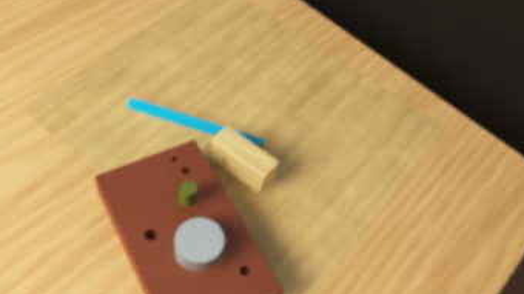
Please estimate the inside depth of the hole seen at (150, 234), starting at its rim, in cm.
1.2 cm
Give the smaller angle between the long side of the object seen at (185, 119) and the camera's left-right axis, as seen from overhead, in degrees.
16°
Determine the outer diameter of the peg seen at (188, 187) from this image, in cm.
1.7 cm
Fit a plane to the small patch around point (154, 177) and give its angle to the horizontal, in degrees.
0°
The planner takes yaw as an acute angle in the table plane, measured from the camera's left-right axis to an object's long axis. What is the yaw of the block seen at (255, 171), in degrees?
37°
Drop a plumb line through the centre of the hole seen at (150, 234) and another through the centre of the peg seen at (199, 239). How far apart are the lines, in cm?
4.9 cm
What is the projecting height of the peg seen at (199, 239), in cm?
2.2 cm
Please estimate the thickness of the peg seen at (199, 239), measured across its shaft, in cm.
4.7 cm
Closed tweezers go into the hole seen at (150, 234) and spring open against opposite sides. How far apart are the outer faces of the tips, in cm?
1.3 cm
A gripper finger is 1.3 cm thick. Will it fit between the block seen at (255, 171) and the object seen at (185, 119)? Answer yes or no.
No
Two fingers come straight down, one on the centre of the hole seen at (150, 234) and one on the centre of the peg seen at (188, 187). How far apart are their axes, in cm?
5.3 cm
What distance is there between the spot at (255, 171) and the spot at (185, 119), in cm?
11.8 cm
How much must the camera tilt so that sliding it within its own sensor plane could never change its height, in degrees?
36°
